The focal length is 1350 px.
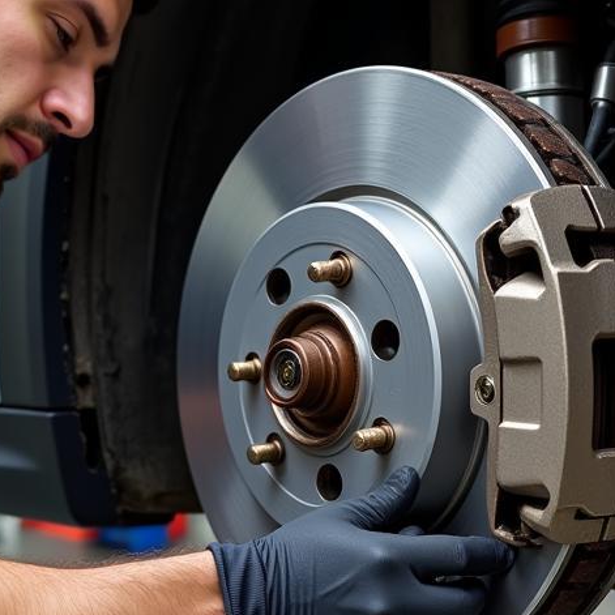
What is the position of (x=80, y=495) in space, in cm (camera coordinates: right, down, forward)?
(-19, 15, 109)

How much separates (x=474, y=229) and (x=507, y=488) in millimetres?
144

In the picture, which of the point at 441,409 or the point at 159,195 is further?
the point at 159,195

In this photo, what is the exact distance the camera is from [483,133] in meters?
0.73

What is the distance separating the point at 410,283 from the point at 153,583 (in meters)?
0.22

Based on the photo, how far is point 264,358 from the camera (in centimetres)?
83

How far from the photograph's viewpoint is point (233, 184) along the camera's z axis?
0.91m

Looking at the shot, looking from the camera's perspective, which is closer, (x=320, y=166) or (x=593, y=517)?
(x=593, y=517)

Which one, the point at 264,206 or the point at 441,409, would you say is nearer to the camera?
the point at 441,409

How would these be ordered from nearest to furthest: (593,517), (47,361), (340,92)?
(593,517) → (340,92) → (47,361)

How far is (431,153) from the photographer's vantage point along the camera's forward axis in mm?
763

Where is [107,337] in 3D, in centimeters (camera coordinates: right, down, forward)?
(-16, 2, 109)

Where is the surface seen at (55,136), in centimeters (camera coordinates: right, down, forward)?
(-18, -12, 97)

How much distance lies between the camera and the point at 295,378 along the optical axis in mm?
779

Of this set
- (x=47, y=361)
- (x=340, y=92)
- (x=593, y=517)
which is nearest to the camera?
(x=593, y=517)

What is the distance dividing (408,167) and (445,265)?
69 mm

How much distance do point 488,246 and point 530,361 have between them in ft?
0.22

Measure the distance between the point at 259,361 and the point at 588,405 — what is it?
0.81 ft

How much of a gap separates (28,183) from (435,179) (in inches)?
16.4

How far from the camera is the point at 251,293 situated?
0.85 m

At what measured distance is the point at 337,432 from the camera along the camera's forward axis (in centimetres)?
79

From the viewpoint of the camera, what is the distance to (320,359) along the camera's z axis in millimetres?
770

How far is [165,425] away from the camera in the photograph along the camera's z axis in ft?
3.69
